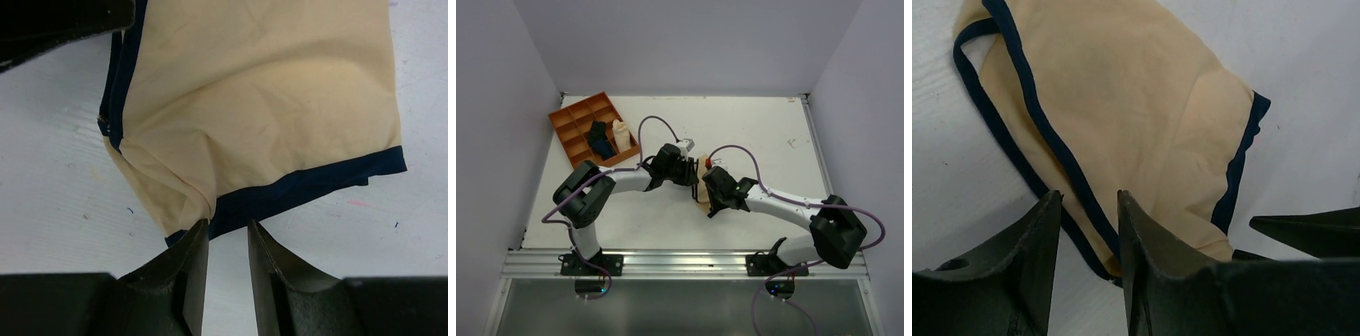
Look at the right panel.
> How far ahead of your fingertips is the underwear @ 1119,89, counting only the way the gripper faces? I need it in millimetres. A rough figure will do.
70
> How far apart sideways are the gripper tips and the underwear @ 1119,89, and in what direction? I need it in millimetres. A rough figure will do. Use signs: + is right.
+16
